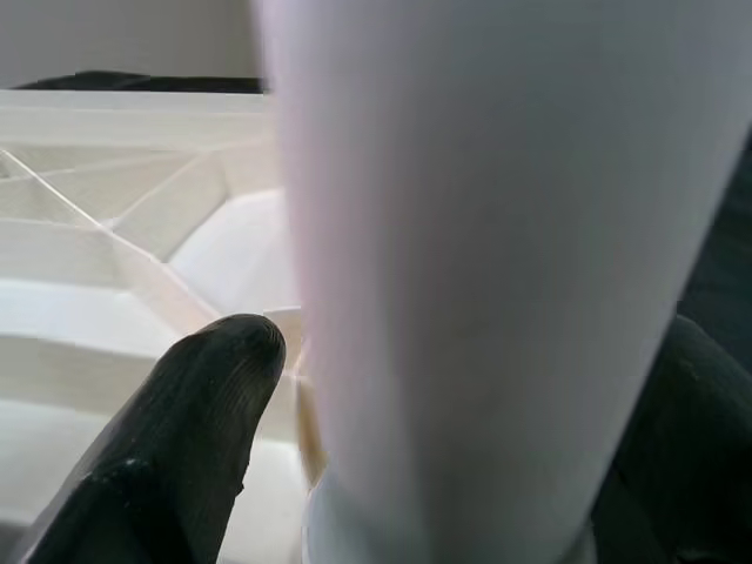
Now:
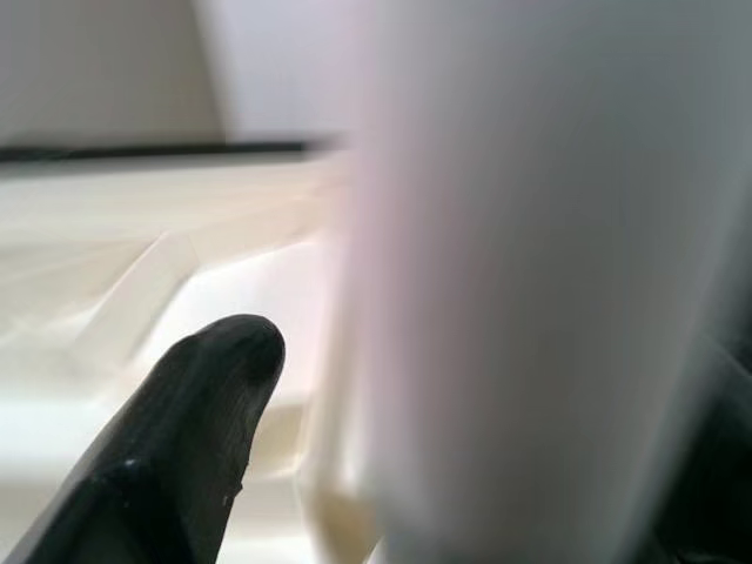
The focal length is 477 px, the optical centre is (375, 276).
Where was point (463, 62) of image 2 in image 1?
out of view
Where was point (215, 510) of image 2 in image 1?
on the gripper
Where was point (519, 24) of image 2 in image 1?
out of view
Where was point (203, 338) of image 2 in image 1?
on the gripper
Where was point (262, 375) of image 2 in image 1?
on the gripper
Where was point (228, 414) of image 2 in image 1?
on the gripper
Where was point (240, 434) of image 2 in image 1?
on the gripper
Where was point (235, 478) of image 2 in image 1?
on the gripper
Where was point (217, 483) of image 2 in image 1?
on the gripper
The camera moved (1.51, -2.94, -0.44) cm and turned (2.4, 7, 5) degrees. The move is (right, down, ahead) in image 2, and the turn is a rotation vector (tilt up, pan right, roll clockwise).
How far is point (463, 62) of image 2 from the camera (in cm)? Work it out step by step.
In image 1: out of view, so can't triangulate
Depth: about 7.6 cm
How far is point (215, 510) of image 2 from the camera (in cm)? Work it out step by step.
In image 1: it moves with the camera, so can't triangulate
Depth: about 6.5 cm
